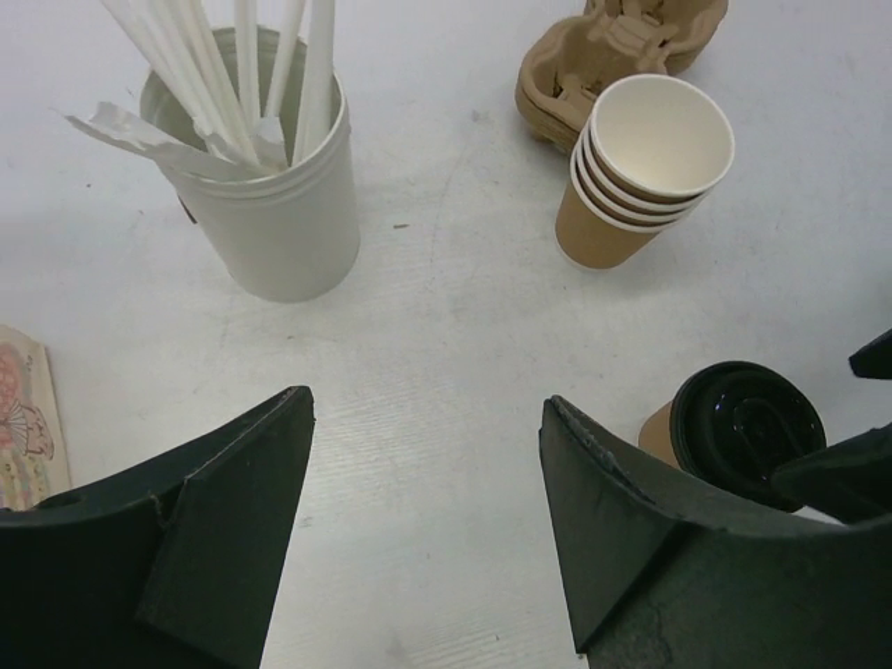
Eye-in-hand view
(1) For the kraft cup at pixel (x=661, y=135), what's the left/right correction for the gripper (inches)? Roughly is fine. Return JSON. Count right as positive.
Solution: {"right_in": 6}
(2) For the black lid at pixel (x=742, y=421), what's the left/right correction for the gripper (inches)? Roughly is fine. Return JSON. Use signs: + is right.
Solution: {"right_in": 7}
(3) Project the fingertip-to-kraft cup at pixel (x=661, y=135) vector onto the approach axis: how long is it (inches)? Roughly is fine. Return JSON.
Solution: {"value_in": 9}
